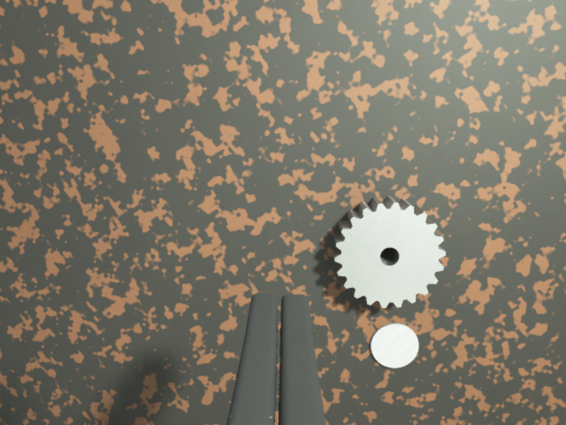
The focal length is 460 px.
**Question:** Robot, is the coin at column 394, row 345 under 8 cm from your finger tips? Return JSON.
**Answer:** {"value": false}

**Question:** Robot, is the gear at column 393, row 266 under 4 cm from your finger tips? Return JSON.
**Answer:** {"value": false}

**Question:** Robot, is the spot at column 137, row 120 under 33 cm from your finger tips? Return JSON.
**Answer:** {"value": true}

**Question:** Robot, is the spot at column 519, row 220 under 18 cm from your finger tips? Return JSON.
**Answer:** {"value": true}

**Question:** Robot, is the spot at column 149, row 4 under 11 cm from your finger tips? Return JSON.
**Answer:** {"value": false}

